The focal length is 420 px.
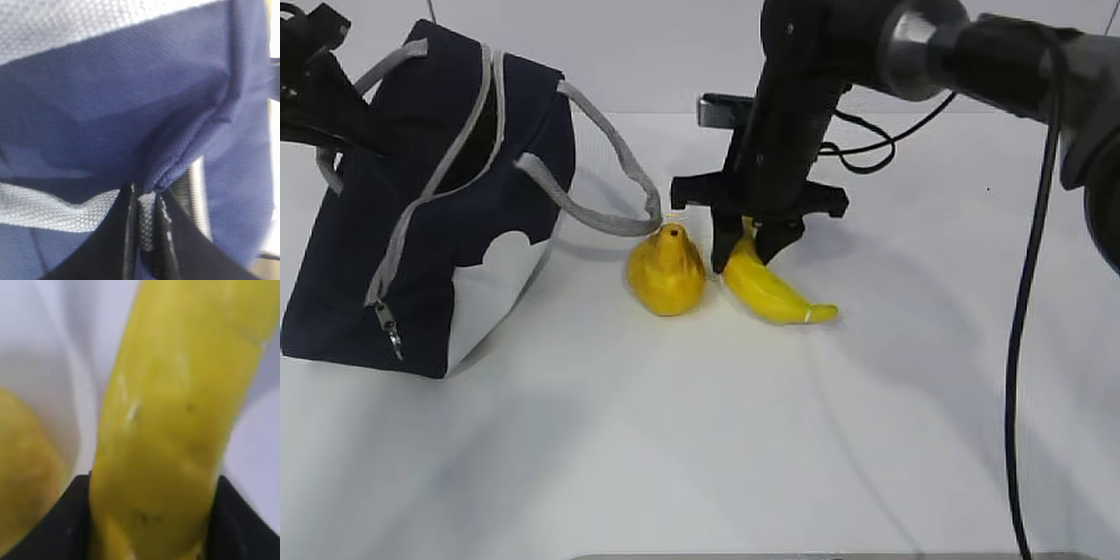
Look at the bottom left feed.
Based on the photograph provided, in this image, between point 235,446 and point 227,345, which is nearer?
point 227,345

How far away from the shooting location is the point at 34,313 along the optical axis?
0.459ft

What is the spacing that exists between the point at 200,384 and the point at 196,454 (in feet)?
0.052

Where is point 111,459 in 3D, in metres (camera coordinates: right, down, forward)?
(-0.007, 0.009, 0.096)

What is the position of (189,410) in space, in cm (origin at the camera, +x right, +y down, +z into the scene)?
(1.1, -0.2, 9.2)

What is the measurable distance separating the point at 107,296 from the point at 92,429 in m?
0.045

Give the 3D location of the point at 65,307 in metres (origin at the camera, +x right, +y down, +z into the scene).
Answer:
(-0.024, -0.036, 0.137)

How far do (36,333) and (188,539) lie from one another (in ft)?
0.277

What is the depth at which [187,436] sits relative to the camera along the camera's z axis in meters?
0.093

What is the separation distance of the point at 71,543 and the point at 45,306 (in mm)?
84

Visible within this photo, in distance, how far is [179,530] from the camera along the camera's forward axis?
99mm

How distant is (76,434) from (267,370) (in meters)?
0.068

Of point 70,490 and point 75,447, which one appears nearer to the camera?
point 70,490

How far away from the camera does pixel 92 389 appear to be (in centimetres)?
14.3

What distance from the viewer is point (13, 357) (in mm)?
147

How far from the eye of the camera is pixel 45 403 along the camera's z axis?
0.150m

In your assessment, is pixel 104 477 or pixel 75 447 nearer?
pixel 104 477

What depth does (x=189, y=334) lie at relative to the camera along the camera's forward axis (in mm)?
89

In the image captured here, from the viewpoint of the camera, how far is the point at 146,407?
92mm

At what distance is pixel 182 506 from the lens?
0.319ft
